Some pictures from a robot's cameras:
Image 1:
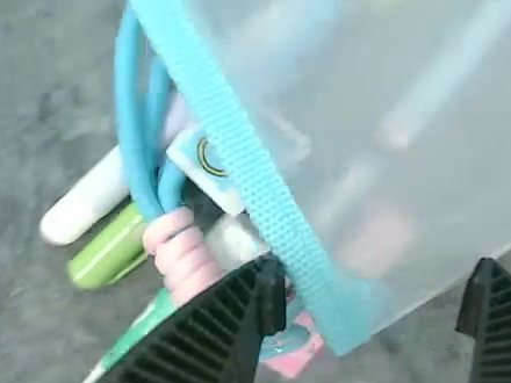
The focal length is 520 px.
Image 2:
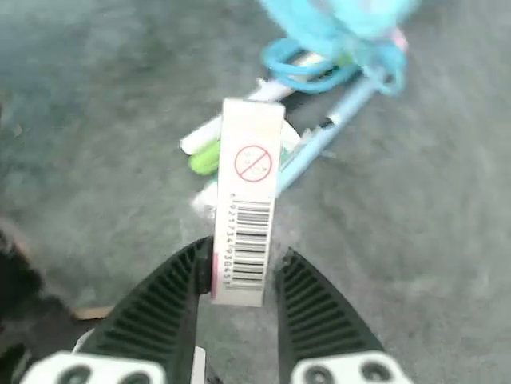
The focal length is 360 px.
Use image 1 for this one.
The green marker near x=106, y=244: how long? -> About 3 centimeters, I think.
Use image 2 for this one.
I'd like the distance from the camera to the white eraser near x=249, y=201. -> It's roughly 11 centimeters from the lens.
